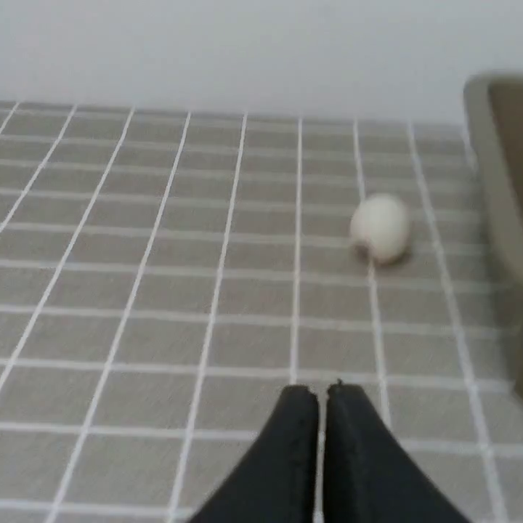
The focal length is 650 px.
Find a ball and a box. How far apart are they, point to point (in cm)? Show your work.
Ball: pixel (379, 226), depth ≈ 41.3 cm
Box: pixel (505, 217), depth ≈ 30.8 cm
Gap in the image plane ≈ 4.8 cm
Depth gap = 41.3 - 30.8 = 10.5 cm
Distance = sqrt(gap in the image plane^2 + depth gap^2) = sqrt(4.8^2 + 10.5^2) = 11.5 cm
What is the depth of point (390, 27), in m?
0.530
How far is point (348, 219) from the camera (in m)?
0.462
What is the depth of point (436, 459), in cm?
31.0
